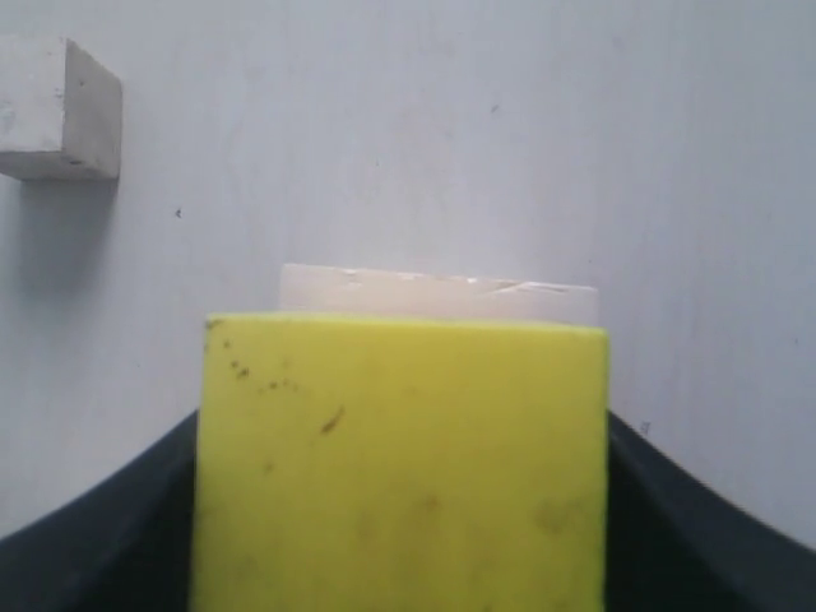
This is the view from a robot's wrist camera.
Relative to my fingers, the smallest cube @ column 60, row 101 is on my left.
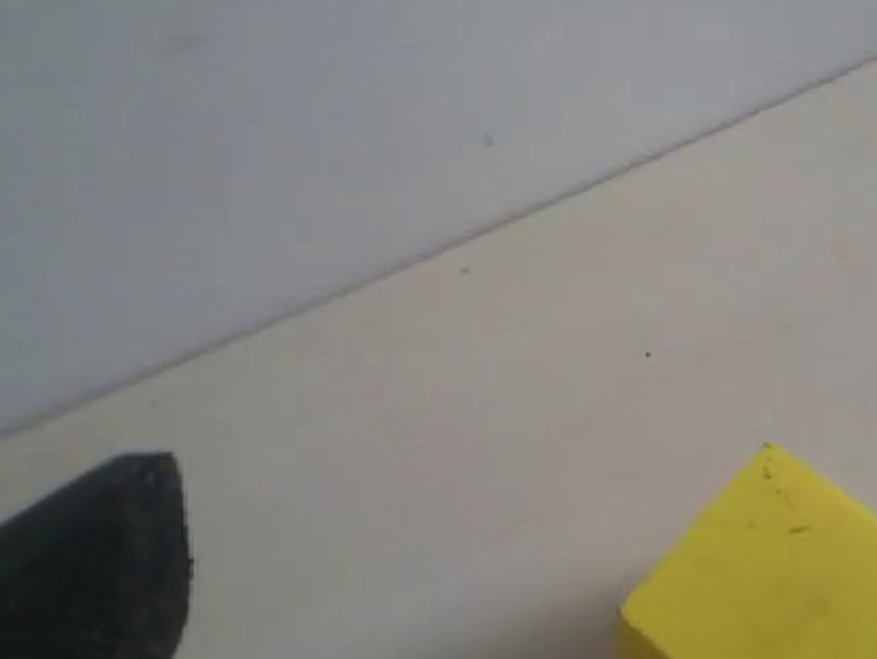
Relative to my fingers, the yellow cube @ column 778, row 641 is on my right.
